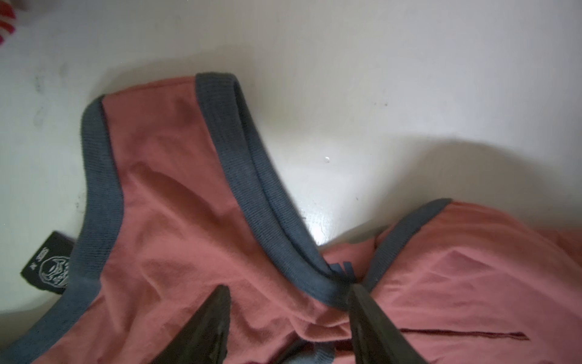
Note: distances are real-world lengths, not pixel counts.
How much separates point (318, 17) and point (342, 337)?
19.2 cm

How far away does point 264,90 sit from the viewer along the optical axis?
0.116 metres

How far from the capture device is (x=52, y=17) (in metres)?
0.095

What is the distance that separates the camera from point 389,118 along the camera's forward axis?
0.423ft

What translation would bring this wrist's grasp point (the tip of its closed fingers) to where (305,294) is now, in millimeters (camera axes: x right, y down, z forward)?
(12, 25, 53)

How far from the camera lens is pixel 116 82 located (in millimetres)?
108

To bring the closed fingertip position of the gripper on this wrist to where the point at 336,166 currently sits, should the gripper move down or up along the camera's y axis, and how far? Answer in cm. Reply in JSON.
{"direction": "up", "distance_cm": 6.0}

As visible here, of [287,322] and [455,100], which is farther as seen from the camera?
[287,322]

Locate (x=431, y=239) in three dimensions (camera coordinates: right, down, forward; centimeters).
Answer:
(9.1, 3.5, 13.1)

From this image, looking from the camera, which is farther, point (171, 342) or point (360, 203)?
point (360, 203)

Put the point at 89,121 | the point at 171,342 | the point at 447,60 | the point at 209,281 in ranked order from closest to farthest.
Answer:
the point at 171,342
the point at 89,121
the point at 447,60
the point at 209,281

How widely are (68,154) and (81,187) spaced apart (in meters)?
0.019

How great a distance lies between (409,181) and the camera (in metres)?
0.146

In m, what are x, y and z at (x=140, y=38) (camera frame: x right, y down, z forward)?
(-0.076, -0.067, 0.102)

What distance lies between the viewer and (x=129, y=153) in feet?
0.352

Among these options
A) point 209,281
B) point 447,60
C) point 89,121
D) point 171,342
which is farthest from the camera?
point 209,281

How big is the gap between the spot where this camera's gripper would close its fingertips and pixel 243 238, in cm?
4.8

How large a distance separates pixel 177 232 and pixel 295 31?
12.3 centimetres

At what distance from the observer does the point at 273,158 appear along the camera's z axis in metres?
0.130

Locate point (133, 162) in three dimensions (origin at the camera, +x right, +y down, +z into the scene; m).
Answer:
(-0.085, -0.010, 0.111)

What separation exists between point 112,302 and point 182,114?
0.436 feet

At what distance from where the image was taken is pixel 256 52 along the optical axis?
11.0 centimetres

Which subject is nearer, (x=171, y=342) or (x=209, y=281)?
(x=171, y=342)

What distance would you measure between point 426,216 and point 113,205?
19.5cm

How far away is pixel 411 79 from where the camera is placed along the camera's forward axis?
0.123m

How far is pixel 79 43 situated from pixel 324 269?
0.610 ft

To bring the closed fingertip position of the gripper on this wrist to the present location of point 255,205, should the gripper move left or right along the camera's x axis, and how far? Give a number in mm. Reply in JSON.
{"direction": "left", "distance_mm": 21}
